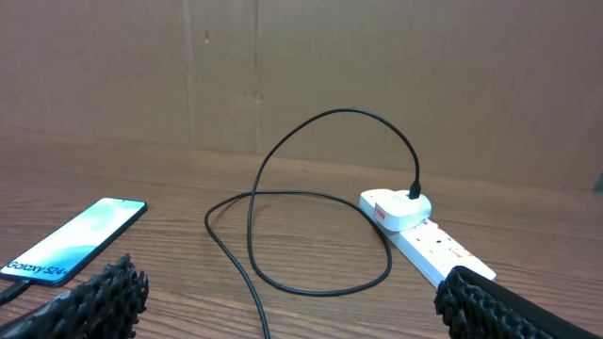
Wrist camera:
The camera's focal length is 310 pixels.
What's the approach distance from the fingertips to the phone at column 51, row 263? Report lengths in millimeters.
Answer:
187mm
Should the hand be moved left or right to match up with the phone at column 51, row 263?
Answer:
Left
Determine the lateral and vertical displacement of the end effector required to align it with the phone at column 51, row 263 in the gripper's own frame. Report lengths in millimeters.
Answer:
Left by 275mm; down by 164mm
